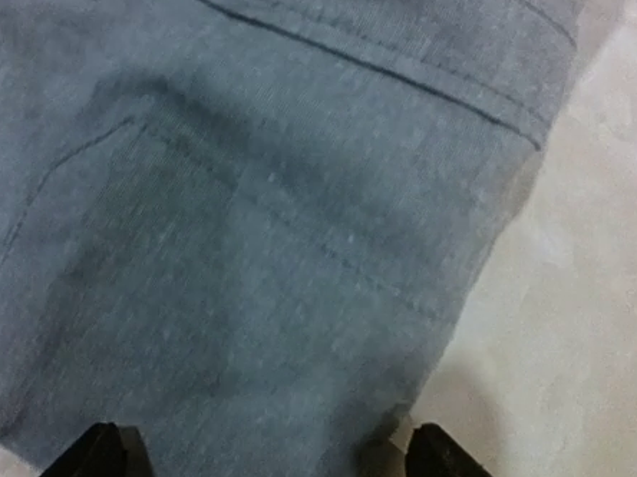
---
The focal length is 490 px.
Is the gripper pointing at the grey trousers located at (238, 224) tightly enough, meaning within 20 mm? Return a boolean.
false

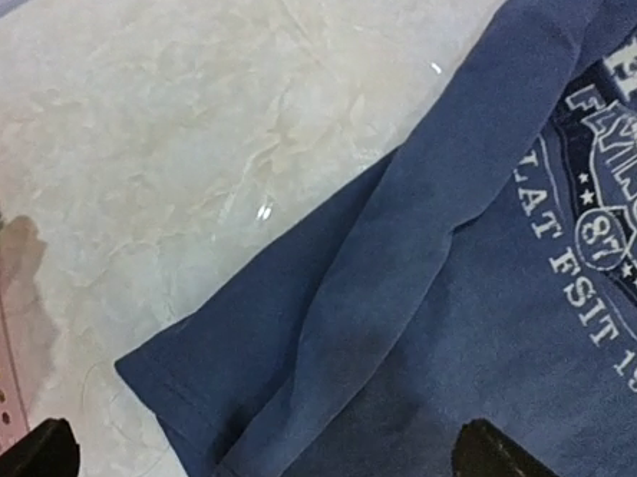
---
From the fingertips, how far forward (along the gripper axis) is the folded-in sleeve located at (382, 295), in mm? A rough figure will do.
143

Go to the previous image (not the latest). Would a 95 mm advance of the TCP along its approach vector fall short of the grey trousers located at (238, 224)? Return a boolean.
false

